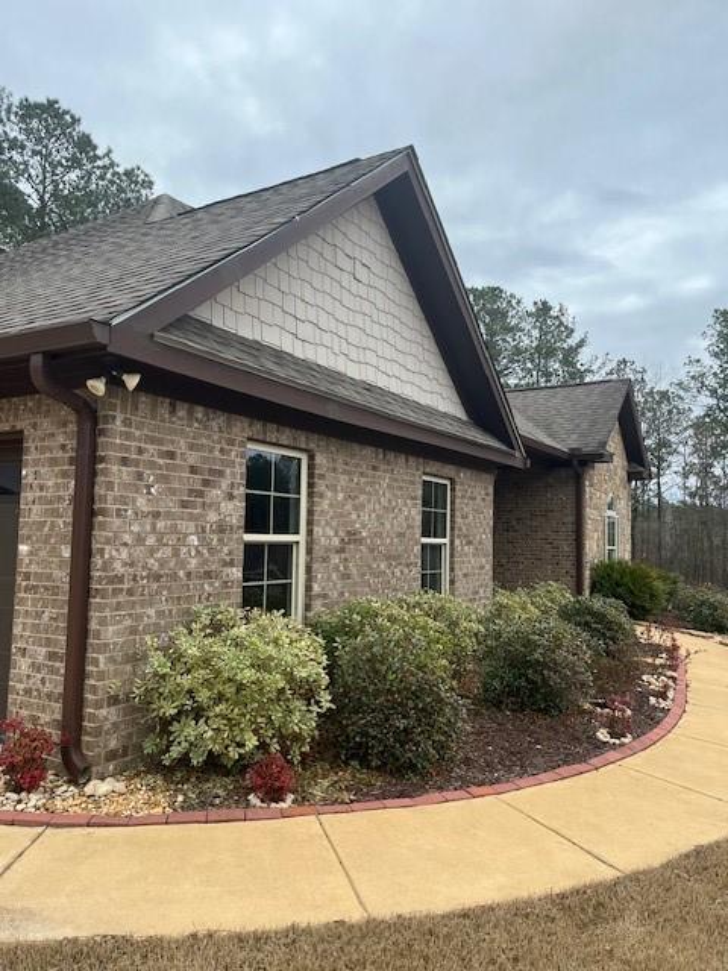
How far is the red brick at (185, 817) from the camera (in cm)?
446.1
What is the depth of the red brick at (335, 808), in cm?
466.8
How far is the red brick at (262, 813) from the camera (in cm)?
453.1
